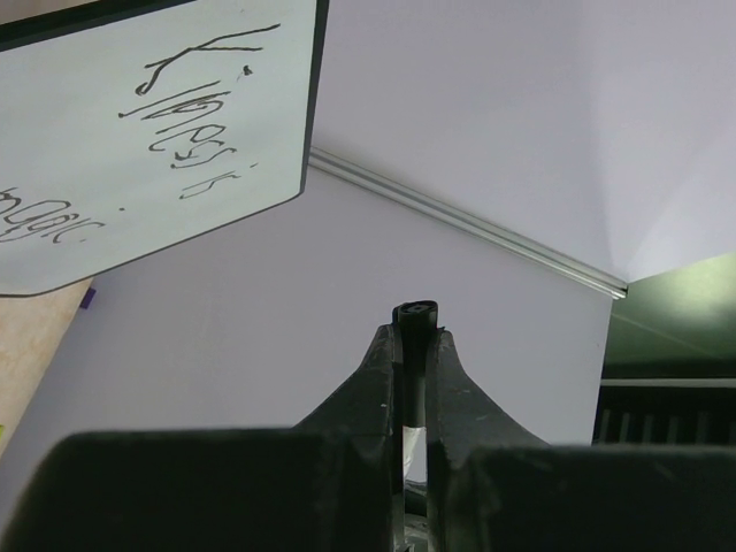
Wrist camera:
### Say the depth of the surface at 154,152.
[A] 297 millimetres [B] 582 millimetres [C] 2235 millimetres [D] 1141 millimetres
[A] 297 millimetres

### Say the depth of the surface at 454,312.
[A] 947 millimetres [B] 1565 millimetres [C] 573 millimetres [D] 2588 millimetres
[A] 947 millimetres

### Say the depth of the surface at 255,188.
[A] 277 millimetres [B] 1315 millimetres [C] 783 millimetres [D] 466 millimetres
[D] 466 millimetres

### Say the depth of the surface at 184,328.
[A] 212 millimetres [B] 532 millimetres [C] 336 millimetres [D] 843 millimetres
[D] 843 millimetres

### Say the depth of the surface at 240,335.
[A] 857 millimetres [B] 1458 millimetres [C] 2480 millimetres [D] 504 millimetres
[A] 857 millimetres

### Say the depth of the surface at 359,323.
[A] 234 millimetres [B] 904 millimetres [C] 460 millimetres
[B] 904 millimetres

